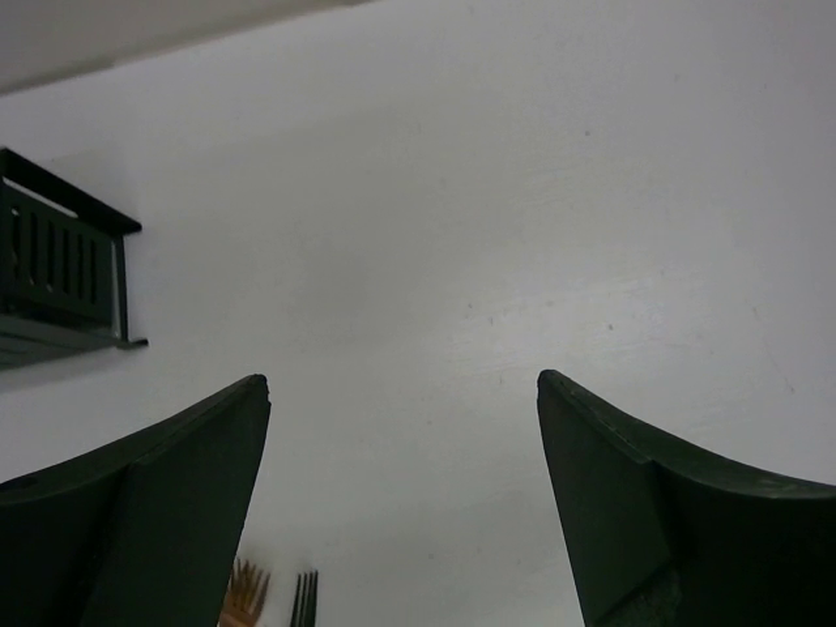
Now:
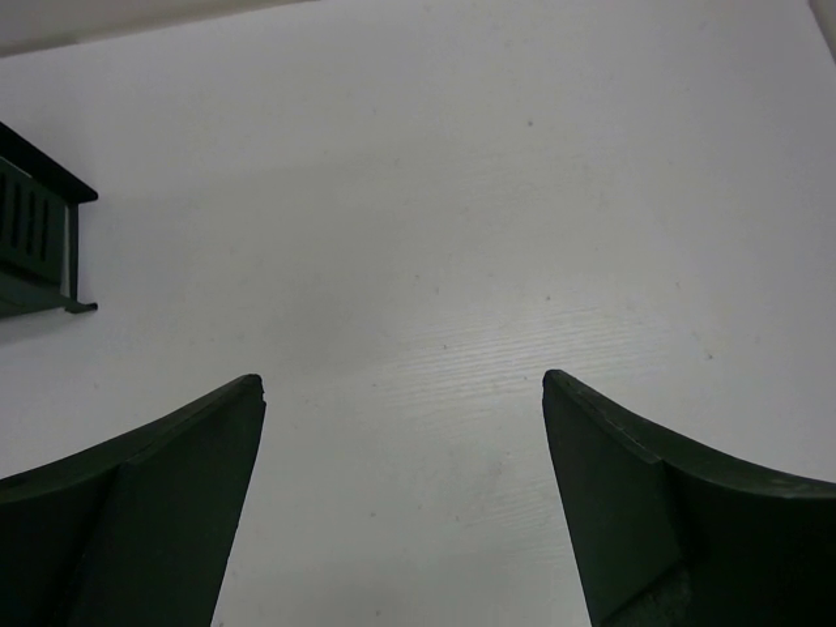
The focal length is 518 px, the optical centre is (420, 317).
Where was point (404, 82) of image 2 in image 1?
[450, 92]
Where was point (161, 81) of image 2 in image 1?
[198, 102]
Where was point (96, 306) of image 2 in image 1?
[146, 342]
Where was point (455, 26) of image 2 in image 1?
[503, 25]
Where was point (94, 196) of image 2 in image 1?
[137, 227]
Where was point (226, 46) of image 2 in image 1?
[262, 60]
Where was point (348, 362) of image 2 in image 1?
[401, 398]
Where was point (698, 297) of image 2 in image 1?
[780, 321]
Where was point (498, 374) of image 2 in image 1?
hidden
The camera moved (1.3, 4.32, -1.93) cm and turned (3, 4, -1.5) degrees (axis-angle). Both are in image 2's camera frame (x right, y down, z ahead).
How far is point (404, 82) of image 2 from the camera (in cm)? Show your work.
Same point in image 1: (450, 92)
Lens distortion: small
Corrected for the turn = (450, 92) rotated by (-3, -4, 1.5) degrees = (419, 124)
Shift in y = 124 - 82 = 42 px
Pixels from centre = 124 - 317 = -193 px
Depth = (focal length × move down - pixels from centre × move ahead) / shift = (518 × 4.32 - (-193) × (-1.93)) / 42 = (2237.76 - 372.49) / 42 = 1865.27 / 42 = 44.4 cm
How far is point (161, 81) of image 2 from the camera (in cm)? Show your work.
Same point in image 1: (198, 102)
Lens distortion: small
Corrected for the turn = (198, 102) rotated by (-3, -4, 1.5) degrees = (164, 121)
Shift in y = 121 - 81 = 40 px
Pixels from centre = 121 - 317 = -196 px
Depth = (focal length × move down - pixels from centre × move ahead) / shift = (518 × 4.32 - (-196) × (-1.93)) / 40 = (2237.76 - 378.28) / 40 = 1859.48 / 40 = 46.5 cm
